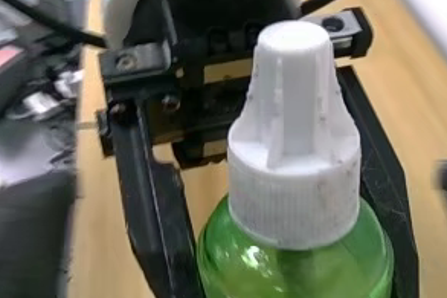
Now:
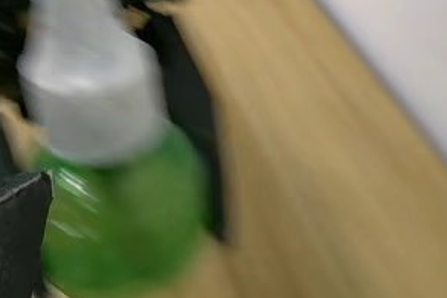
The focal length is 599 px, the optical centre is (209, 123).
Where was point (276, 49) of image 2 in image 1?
[403, 108]
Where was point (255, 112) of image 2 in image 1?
hidden
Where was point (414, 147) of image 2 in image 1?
out of view
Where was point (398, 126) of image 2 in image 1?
out of view
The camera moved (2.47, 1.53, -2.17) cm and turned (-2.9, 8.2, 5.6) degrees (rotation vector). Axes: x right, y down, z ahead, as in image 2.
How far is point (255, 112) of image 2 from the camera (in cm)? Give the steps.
In image 1: hidden, so can't triangulate
Estimated depth ≈ 44.6 cm
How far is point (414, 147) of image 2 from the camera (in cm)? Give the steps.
In image 1: out of view, so can't triangulate
Estimated depth ≈ 41.3 cm
